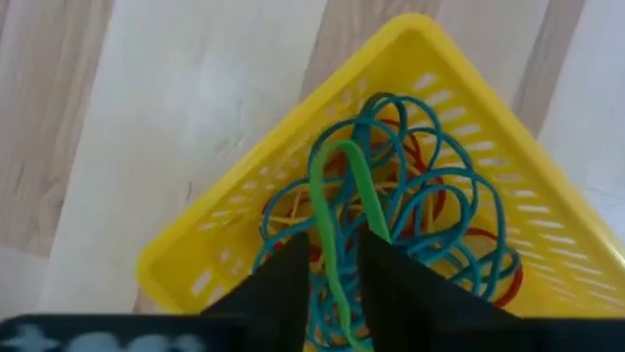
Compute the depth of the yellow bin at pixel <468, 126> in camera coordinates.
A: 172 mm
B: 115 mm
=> B
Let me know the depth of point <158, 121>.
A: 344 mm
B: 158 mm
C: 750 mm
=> B
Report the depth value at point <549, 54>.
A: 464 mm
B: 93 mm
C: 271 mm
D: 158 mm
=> D
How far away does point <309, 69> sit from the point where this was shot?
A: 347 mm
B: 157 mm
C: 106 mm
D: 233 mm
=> B
